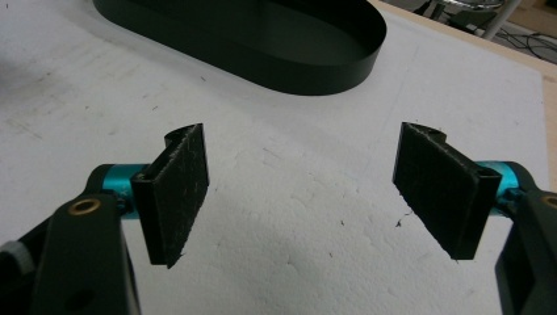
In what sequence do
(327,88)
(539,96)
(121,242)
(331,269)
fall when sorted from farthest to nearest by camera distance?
(539,96) → (327,88) → (331,269) → (121,242)

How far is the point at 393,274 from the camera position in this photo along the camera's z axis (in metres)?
0.150

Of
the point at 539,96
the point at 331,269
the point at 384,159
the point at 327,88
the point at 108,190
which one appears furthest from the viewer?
the point at 539,96

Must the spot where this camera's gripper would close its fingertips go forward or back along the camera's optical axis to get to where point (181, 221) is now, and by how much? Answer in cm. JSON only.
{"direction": "back", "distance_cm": 2.7}

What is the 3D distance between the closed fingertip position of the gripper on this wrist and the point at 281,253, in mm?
58

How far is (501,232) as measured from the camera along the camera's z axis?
0.569ft

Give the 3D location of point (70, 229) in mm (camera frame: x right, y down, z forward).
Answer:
(-44, 15, 60)

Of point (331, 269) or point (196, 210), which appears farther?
point (331, 269)

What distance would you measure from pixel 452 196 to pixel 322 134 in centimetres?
12.9

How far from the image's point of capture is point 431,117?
0.760 ft

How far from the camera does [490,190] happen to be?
7.2cm

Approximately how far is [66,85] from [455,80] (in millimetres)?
328

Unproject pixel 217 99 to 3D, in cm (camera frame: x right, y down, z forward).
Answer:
(-4.6, -4.4, 21.4)

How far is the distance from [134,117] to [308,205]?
5.13 inches

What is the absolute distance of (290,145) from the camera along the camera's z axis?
0.643ft

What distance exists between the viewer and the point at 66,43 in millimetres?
232

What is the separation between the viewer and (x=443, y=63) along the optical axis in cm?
28.5

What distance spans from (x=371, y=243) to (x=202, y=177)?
10.4 cm

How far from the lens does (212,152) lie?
0.184m

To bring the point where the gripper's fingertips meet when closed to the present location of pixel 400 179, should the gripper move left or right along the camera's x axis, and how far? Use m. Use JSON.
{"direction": "right", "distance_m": 0.038}

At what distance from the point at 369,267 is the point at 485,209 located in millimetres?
89

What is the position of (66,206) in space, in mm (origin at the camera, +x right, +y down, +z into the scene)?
(-50, 12, 67)

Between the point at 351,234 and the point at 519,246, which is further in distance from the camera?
the point at 351,234

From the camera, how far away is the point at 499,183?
2.84 inches

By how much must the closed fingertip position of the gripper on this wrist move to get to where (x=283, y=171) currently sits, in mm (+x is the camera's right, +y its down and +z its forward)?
(-6, 2, 69)

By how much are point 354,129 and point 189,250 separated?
0.457 ft

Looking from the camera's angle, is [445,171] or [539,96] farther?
[539,96]
